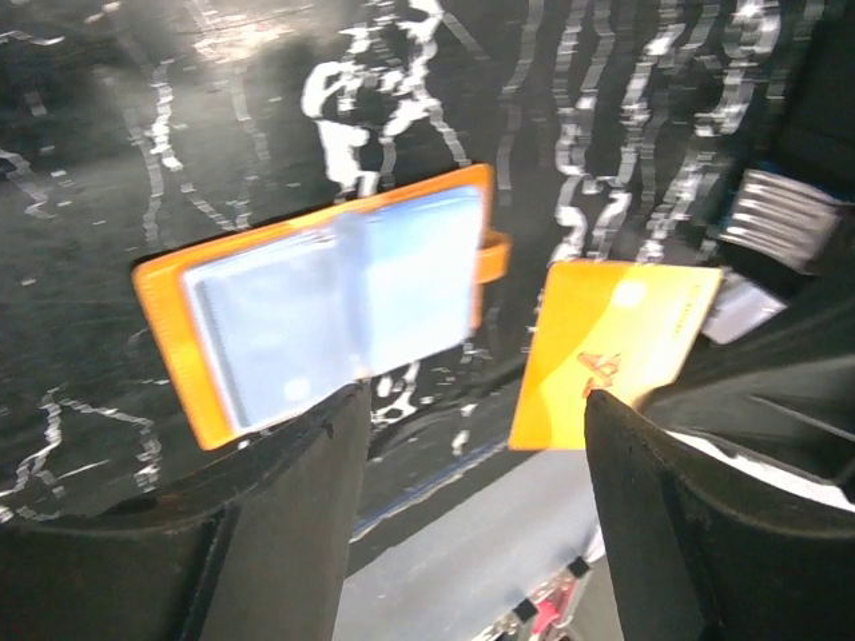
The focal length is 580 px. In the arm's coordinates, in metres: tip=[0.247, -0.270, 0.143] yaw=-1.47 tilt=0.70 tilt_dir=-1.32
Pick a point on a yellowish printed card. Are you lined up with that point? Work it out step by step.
Yellowish printed card: pixel (624, 310)
Where the gripper would land, going straight down: (265, 195)
Error right in the image ≈ 0.062 m
Error up in the image ≈ -0.007 m
Image right, in the arm's axes = (cos(yaw), sin(yaw)) = (cos(-1.47), sin(-1.47)) = (0.101, -0.995)
Image up, in the arm's axes = (-sin(yaw), cos(yaw)) = (0.995, 0.101)
Move = error right · image right + error up · image up = 0.062 · (0.101, -0.995) + (-0.007) · (0.995, 0.101) = (-0.001, -0.062) m
Target = tip + move = (0.247, -0.270) + (-0.001, -0.062) = (0.246, -0.332) m
Length of the move = √((-0.001)² + (-0.062)²) = 0.062 m
Lined up (within 0.02 m)? 0.062 ≥ 0.02, so no
